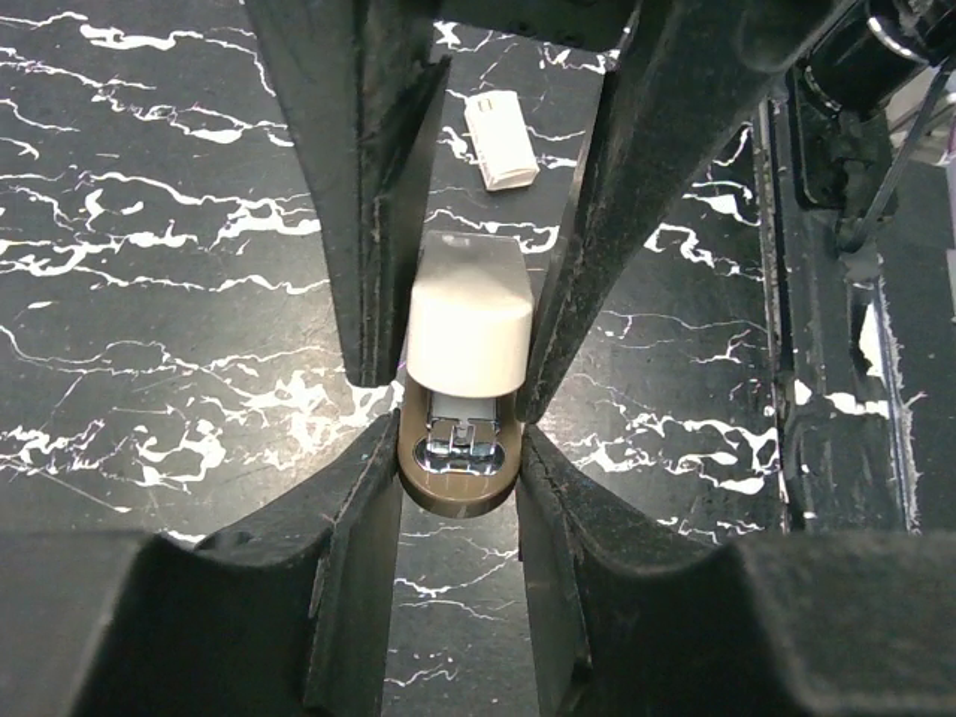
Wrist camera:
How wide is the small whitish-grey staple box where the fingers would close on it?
3.2 cm
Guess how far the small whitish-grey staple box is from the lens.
34.5 cm
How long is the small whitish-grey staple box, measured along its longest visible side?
5.8 cm
